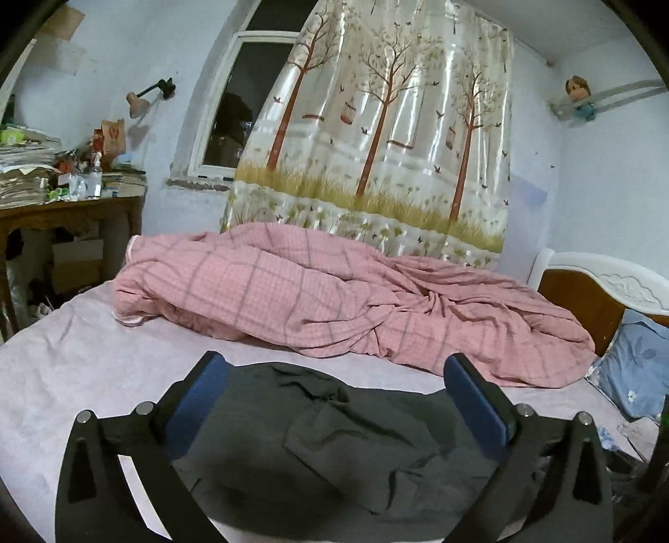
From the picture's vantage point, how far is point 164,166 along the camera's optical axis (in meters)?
1.07

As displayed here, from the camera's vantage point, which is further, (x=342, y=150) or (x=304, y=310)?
(x=342, y=150)

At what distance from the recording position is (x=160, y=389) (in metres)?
0.34

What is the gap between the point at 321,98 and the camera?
870mm

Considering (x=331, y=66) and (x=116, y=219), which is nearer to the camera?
(x=331, y=66)

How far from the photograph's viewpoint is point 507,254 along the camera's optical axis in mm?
1250

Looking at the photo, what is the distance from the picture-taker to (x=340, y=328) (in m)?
0.61

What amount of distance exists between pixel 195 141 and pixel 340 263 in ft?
3.92

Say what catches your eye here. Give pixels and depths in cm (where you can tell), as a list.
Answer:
- pale bed sheet [84, 376]
- pink checked quilt [335, 301]: 62.5 cm

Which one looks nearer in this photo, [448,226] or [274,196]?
[274,196]

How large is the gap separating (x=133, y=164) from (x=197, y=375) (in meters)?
1.60

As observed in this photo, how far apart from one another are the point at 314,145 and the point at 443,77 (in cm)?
74.0

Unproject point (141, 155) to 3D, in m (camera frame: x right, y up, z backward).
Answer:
(-1.079, 0.698, -1.026)

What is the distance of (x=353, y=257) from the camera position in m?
0.76

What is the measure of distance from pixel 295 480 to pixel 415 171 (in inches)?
44.34

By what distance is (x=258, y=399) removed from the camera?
38.0 cm

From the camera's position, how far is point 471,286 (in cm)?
79.3

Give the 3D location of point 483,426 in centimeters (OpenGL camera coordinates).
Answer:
(5.2, -5.1, -6.7)
